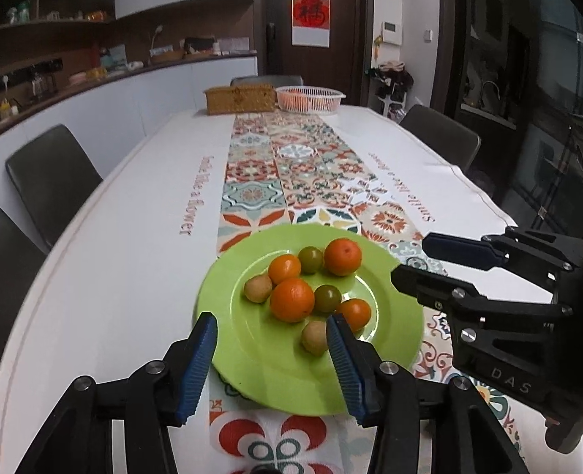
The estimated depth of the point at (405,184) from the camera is forty-eight centimetres.
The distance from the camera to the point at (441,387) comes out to seven centimetres.
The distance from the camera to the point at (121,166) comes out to fifty-three centimetres.
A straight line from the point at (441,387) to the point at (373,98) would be two hundred forty centimetres long.
